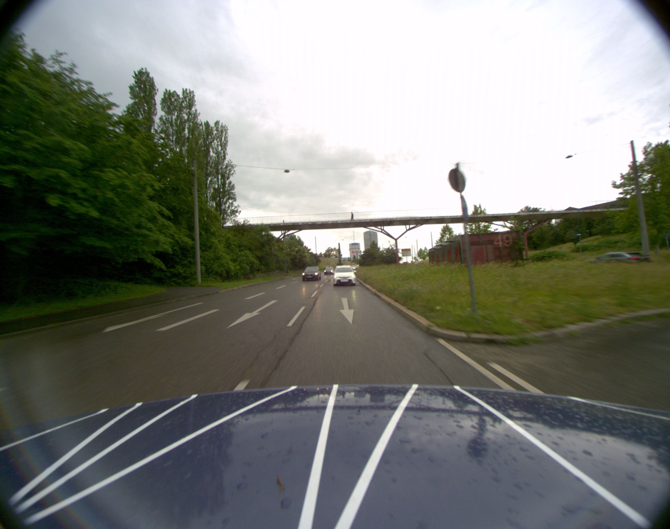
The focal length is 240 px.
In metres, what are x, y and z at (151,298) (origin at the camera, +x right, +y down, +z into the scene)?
(-10.06, 1.74, 12.80)

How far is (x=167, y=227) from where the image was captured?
13589 millimetres

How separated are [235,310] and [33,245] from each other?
9211 mm

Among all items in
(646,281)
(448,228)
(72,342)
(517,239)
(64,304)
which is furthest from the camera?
(448,228)

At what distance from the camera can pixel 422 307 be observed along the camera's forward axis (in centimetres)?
751

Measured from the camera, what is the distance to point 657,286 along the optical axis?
24.1 ft

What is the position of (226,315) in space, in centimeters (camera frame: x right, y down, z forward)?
(-403, 177, 861)

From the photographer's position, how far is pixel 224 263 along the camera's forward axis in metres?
23.0

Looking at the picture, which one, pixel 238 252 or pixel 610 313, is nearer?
pixel 610 313

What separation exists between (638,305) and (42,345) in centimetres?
1531

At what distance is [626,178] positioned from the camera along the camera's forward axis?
23766mm

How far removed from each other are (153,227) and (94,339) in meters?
7.23

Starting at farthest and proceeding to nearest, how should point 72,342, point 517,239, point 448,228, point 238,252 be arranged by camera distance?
1. point 448,228
2. point 238,252
3. point 517,239
4. point 72,342

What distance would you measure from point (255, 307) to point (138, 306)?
536 centimetres

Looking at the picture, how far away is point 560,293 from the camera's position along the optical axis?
8001 mm

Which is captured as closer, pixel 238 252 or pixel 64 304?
pixel 64 304

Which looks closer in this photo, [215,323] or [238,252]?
[215,323]

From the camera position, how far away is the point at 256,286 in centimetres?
2198

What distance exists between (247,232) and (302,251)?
19.0m

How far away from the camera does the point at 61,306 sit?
9.67 meters

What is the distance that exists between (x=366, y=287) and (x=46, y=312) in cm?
1501

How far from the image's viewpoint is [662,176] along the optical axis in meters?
23.6

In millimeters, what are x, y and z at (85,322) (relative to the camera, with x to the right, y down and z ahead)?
(-8216, 1800, 7709)
